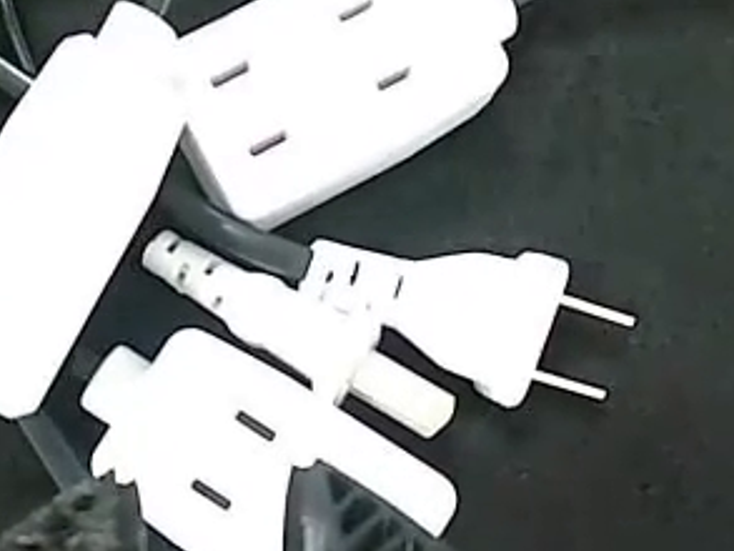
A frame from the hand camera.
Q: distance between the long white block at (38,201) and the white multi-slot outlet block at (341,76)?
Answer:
52 millimetres
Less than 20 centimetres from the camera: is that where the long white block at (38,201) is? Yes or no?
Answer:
yes
